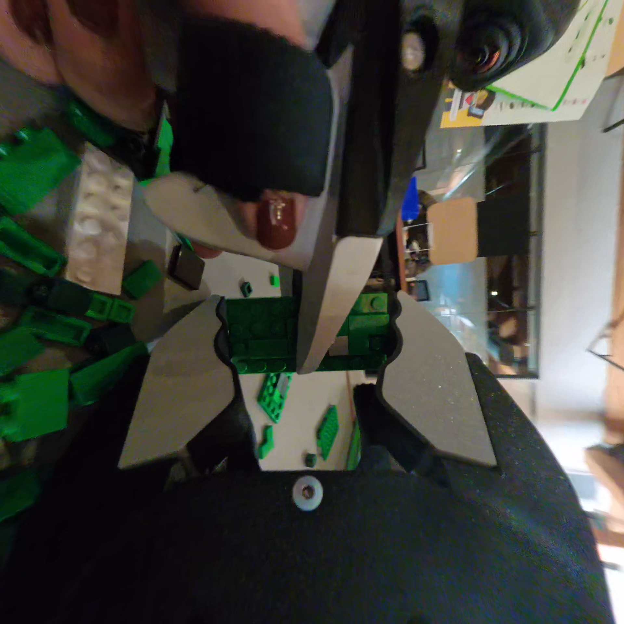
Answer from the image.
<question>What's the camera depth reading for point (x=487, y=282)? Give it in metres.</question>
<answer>From the viewpoint of this photo, point (x=487, y=282) is 3.39 m away.</answer>
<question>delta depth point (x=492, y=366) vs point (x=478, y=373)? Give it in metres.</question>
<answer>The camera's distance to point (x=492, y=366) is greater than its distance to point (x=478, y=373) by 3.52 m.</answer>
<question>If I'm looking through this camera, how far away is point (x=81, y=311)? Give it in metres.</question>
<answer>Point (x=81, y=311) is at a depth of 0.08 m.</answer>
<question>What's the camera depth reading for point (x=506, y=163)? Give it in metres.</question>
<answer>The range from the camera to point (x=506, y=163) is 3.09 m.</answer>
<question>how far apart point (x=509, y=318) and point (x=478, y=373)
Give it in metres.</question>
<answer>distance from point (x=509, y=318) to point (x=478, y=373) is roughly 4.17 m</answer>
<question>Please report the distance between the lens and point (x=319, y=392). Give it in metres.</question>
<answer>Point (x=319, y=392) sits 0.30 m from the camera.</answer>
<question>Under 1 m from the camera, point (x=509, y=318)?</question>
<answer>no</answer>
